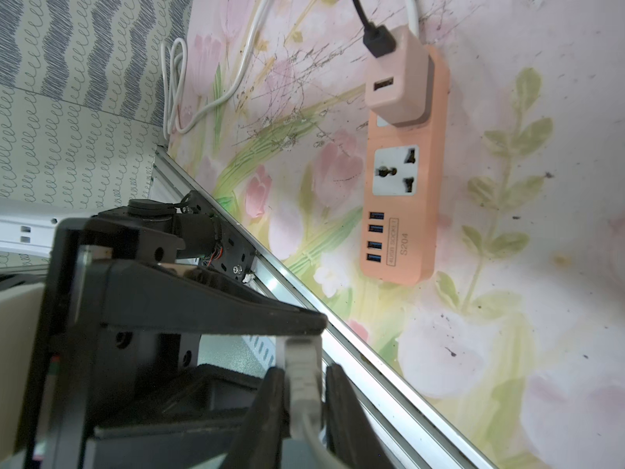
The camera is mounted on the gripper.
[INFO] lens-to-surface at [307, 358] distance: 10 cm.
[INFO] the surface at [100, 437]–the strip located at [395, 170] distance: 21 cm.
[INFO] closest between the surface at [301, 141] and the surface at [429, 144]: The surface at [429, 144].
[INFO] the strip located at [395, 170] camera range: 20 cm.
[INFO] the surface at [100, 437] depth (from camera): 8 cm.
